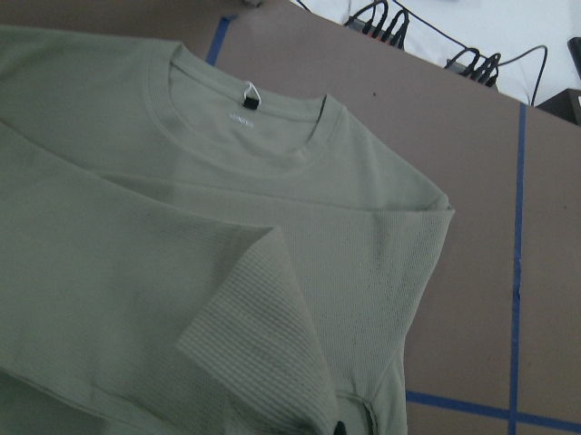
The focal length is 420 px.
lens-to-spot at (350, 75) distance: 48.6 centimetres.
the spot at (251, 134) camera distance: 42.5 centimetres.
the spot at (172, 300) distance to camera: 35.0 centimetres.
